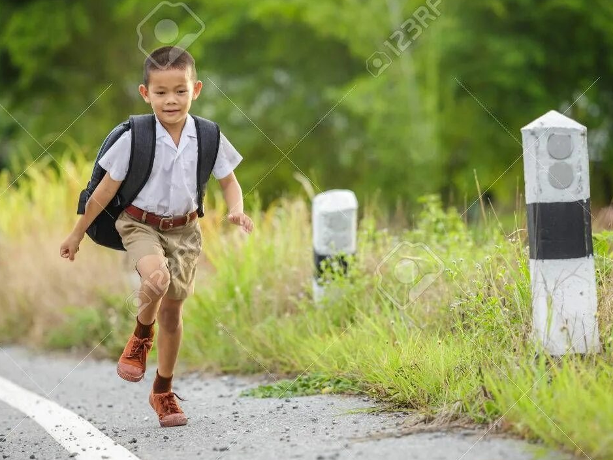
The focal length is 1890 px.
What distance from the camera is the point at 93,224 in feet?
31.0

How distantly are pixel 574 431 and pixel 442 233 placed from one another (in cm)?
695

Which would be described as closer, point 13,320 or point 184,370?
point 184,370

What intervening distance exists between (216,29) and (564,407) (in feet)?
87.7

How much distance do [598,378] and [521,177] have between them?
23.2 metres

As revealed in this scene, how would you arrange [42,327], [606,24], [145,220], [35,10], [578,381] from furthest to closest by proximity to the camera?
1. [35,10]
2. [606,24]
3. [42,327]
4. [145,220]
5. [578,381]

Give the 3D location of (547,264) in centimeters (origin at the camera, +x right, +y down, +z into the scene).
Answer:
(105, 15, 821)

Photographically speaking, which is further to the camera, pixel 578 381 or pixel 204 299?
pixel 204 299

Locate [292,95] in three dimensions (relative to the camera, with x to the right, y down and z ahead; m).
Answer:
(-0.26, -2.45, 34.24)

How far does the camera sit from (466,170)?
32138mm

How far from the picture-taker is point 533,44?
2981 centimetres

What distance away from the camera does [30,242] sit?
2143 cm

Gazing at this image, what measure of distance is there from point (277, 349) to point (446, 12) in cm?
1997

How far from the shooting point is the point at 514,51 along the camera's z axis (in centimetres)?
2916

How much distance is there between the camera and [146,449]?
319 inches

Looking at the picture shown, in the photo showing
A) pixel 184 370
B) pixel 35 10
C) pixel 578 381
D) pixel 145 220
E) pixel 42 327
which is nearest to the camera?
pixel 578 381

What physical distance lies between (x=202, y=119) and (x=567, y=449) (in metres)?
3.34

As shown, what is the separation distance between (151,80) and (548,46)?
74.0 feet

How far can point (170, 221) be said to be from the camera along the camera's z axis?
9.18m

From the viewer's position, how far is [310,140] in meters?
34.9

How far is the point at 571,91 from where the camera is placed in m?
31.2

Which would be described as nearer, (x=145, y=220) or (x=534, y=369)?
(x=534, y=369)

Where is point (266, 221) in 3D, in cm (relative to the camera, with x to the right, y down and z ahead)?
(-36, -8, 1706)
